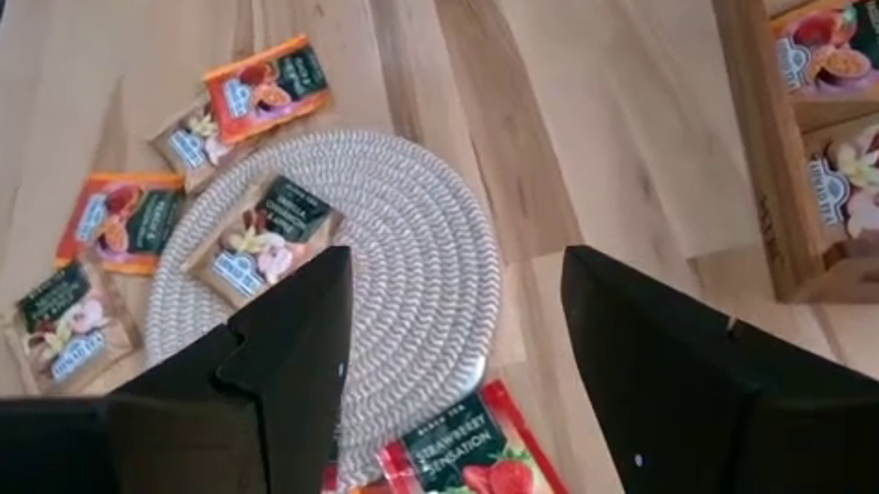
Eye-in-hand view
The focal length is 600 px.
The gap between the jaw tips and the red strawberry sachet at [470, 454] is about eight inches.
